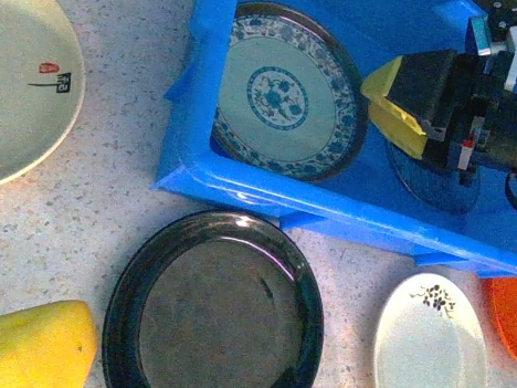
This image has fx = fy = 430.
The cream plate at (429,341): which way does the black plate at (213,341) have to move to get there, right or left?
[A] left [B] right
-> B
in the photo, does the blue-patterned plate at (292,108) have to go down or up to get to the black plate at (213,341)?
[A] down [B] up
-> A
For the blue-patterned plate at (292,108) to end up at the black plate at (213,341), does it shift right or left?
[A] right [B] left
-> B
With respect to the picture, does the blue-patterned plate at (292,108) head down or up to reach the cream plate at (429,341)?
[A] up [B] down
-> B
